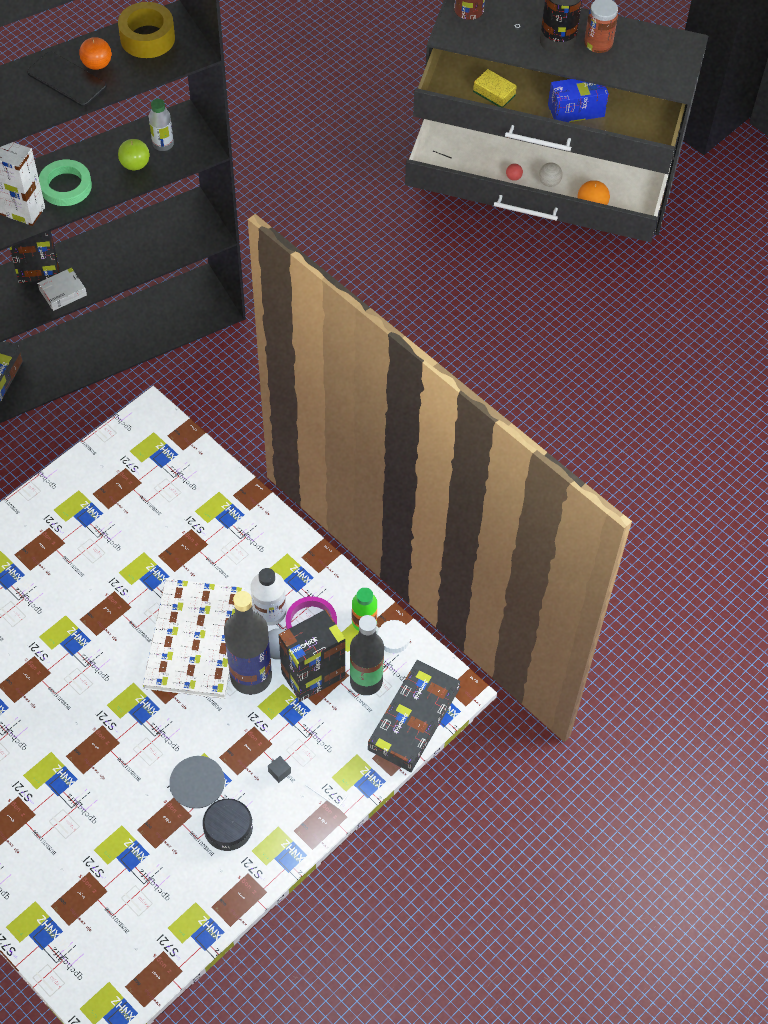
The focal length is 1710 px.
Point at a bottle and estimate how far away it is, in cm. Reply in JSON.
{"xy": [363, 606], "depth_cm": 308.5}
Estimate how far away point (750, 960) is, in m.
3.55
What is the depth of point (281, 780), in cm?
300.4
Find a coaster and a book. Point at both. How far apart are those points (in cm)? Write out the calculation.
Coaster: at (197, 782), depth ≈ 299.7 cm
Book: at (191, 639), depth ≈ 312.2 cm
Gap across the image ≈ 24.2 cm
Depth gap = 312.2 − 299.7 = 12.5 cm
Total distance = √(gap across the image² + depth gap²) = √(24.2² + 12.5²) = 27.2 cm
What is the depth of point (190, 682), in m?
3.08
